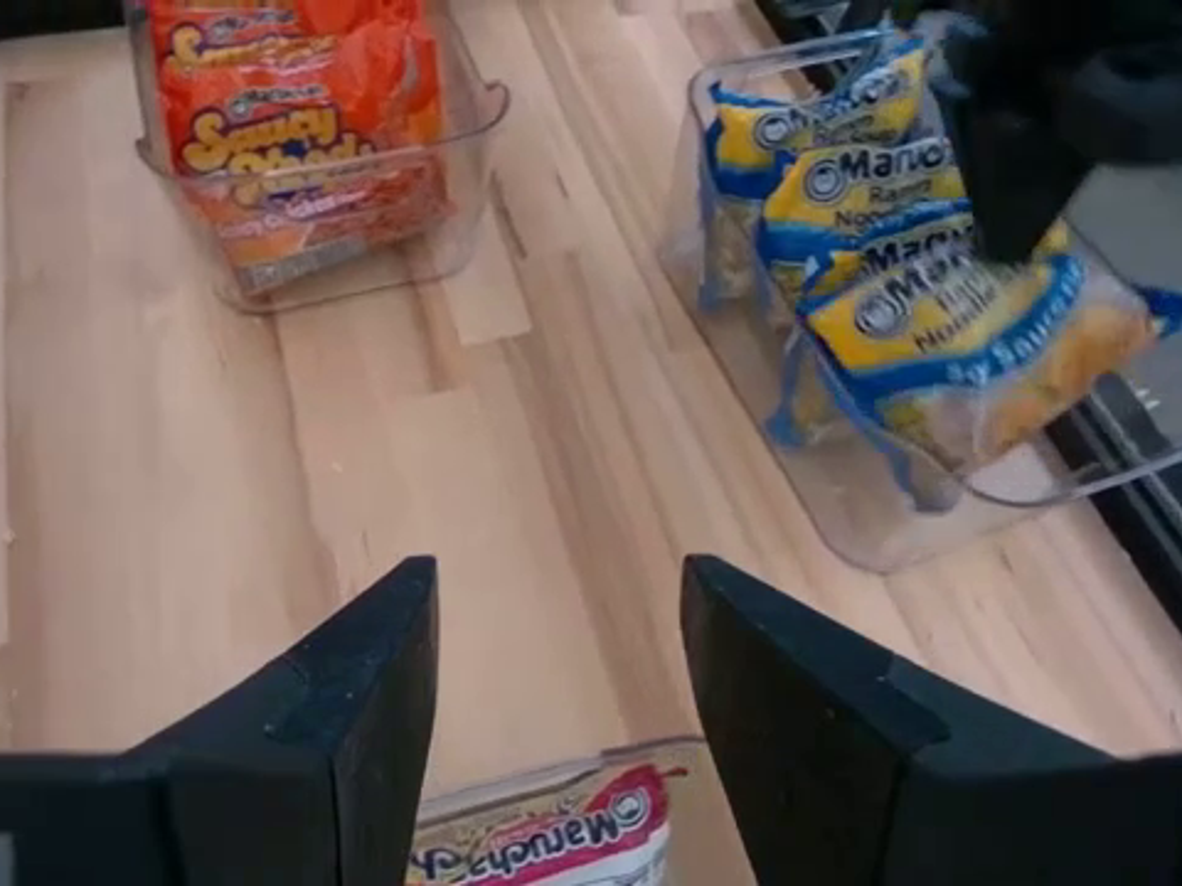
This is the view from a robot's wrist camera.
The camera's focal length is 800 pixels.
A gripper sweeps horizontally across the image from the left edge to the right edge. Which does it pass first, the orange-red Spicy Chicken noodle packet @ <299, 77> or the blue-and-yellow noodle packet @ <968, 343>?
The orange-red Spicy Chicken noodle packet
Suppose the blue-and-yellow noodle packet @ <968, 343> leans over sideways onto the orange-red Spicy Chicken noodle packet @ <299, 77>. Which side of the blue-and-yellow noodle packet @ <968, 343> should be propped, right or left, camera's view?
Left
If a printer prints this photo starting from its bottom edge, which of the orange-red Spicy Chicken noodle packet @ <299, 77> or the blue-and-yellow noodle packet @ <968, 343> gets printed first?
The blue-and-yellow noodle packet
